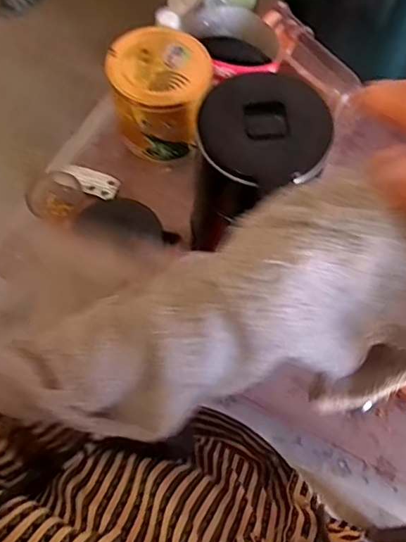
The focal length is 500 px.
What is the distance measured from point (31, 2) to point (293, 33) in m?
1.77

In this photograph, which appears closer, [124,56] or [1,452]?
[1,452]

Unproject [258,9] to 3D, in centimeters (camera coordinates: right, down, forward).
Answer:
(10.1, -45.8, 93.7)

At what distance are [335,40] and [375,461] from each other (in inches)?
26.71

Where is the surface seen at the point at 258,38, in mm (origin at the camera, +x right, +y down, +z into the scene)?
(87, -352, 806)

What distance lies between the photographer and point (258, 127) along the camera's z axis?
1.620 ft

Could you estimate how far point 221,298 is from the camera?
0.866ft

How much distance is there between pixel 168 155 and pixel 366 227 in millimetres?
584

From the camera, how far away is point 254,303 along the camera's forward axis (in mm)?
251

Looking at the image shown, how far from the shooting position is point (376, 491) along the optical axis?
599 mm

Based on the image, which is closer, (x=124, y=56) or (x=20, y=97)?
(x=124, y=56)

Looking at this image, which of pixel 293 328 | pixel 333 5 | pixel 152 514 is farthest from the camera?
pixel 333 5

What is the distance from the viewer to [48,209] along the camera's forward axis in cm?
72.7

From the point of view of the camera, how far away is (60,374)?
1.032 ft

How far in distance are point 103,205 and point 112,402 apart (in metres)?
0.30

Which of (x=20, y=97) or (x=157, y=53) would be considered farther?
(x=20, y=97)

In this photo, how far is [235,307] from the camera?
25.9 centimetres

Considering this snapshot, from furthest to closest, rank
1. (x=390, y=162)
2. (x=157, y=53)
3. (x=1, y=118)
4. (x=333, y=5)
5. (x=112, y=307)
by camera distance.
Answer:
(x=1, y=118) → (x=333, y=5) → (x=157, y=53) → (x=112, y=307) → (x=390, y=162)

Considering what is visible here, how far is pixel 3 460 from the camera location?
0.32m

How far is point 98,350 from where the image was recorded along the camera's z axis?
311 mm

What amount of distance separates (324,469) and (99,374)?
1.362ft

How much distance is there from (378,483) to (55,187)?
1.906 ft

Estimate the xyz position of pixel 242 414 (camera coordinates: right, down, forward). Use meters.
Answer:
(0.051, 0.185, 0.631)
